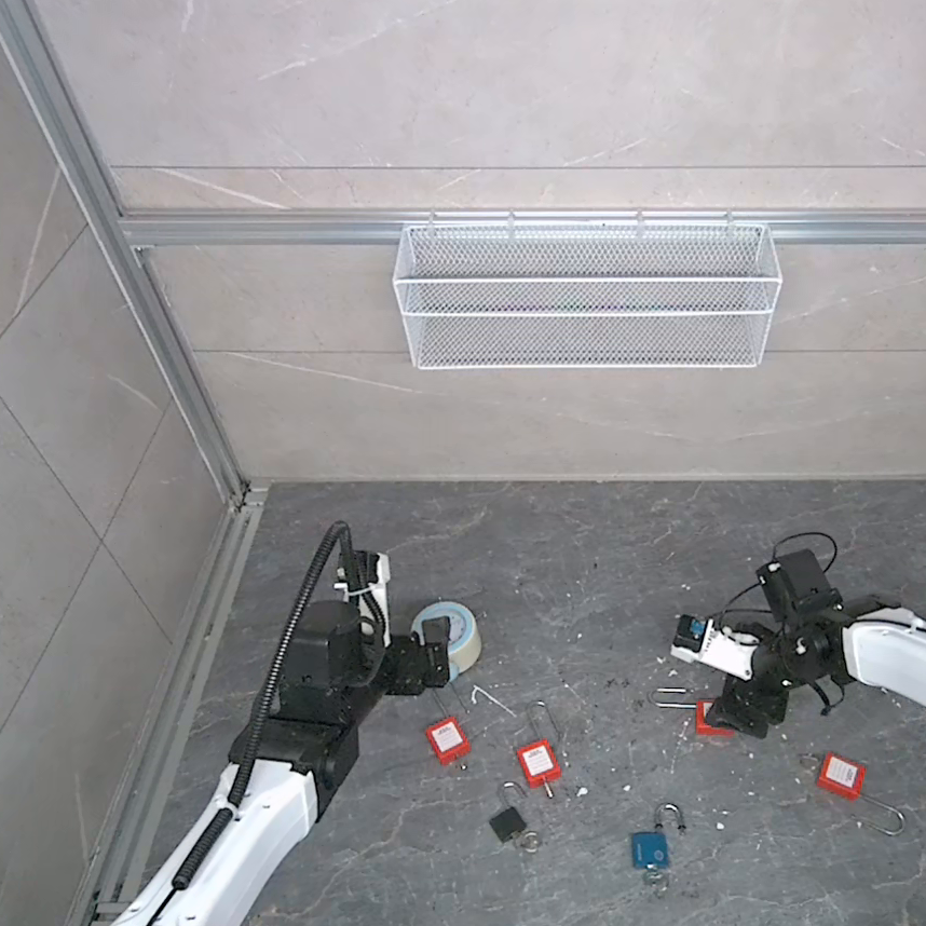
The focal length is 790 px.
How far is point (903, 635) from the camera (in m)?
0.648
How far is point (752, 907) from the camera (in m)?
0.838
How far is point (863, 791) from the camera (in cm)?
91.4
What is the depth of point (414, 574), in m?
1.125
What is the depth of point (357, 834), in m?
0.886
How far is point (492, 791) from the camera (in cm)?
91.7
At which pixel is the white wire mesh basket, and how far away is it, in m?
(715, 294), 0.919 m
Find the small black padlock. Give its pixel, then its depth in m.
(508, 822), 0.893 m
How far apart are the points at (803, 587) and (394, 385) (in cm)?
65.9
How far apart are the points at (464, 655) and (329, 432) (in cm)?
45.1
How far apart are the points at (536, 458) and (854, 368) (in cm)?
48.3
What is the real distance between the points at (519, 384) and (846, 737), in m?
0.649
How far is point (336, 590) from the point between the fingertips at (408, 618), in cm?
13.4
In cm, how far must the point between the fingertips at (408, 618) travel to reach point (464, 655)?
14.7
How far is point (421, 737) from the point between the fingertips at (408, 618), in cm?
18.2
